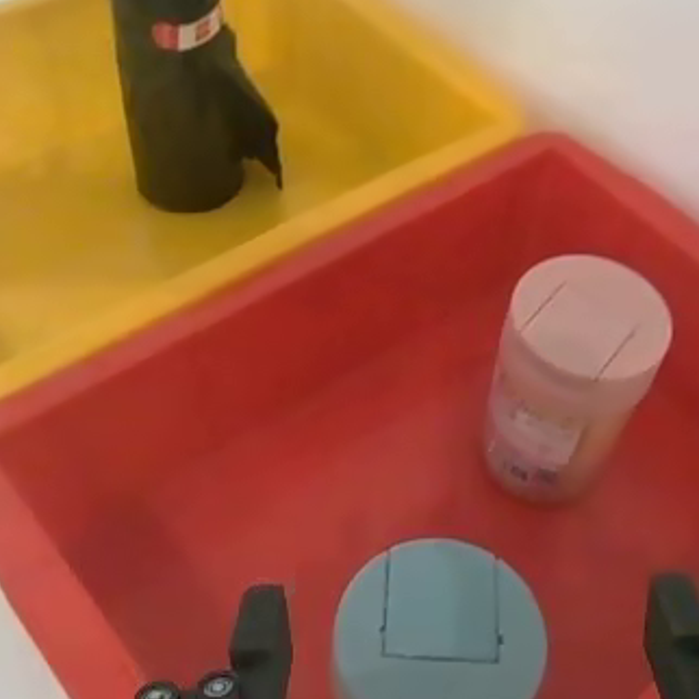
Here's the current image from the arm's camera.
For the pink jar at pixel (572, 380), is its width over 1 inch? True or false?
true
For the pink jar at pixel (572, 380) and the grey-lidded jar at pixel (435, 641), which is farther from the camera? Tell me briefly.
The pink jar.
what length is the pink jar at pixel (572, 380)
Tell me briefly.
Roughly 3.4 inches at its longest.
